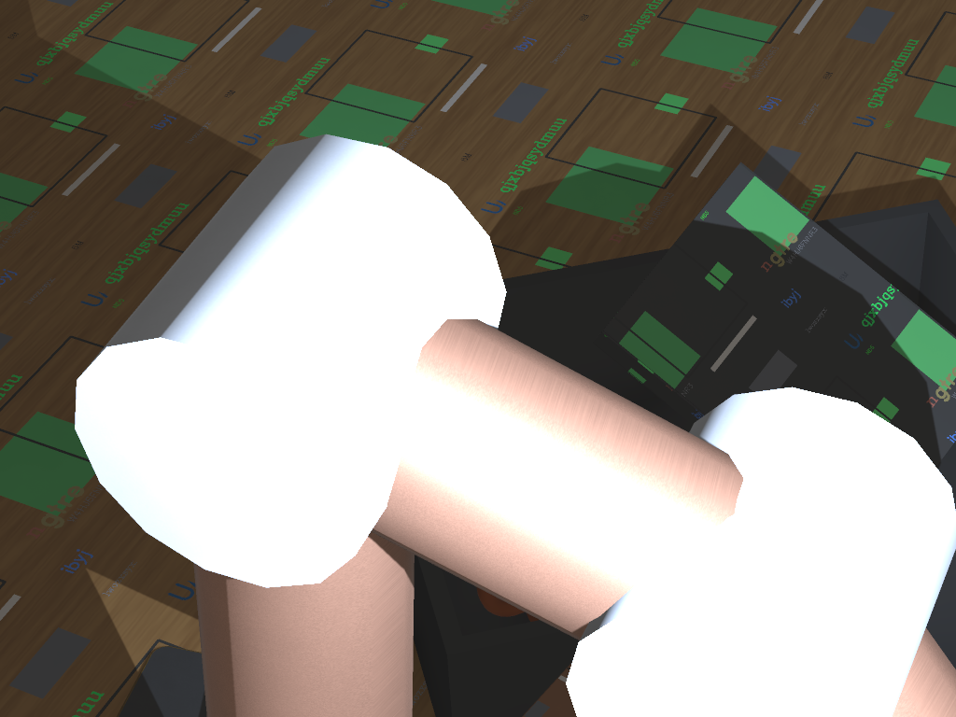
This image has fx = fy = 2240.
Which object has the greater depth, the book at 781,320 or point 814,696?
book at 781,320
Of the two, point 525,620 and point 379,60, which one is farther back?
point 379,60
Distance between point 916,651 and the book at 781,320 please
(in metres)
0.63
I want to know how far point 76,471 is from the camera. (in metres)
1.49
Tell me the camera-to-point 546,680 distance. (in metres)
1.23
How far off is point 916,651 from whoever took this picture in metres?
0.70
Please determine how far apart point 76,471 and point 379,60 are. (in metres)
0.51
